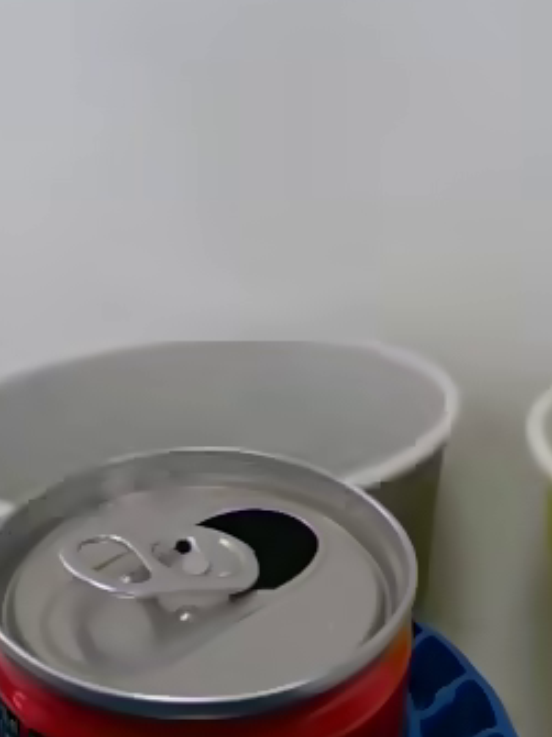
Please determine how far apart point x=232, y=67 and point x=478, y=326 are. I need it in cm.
About 16.0 centimetres apart.

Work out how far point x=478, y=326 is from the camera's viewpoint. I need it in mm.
Around 389 millimetres.

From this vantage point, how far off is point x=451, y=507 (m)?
Estimated at 0.424 metres.

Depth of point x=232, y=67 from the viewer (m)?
0.386 metres, roughly.

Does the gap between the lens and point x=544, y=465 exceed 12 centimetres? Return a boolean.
true

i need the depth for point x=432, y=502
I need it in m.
About 0.310 metres from the camera.

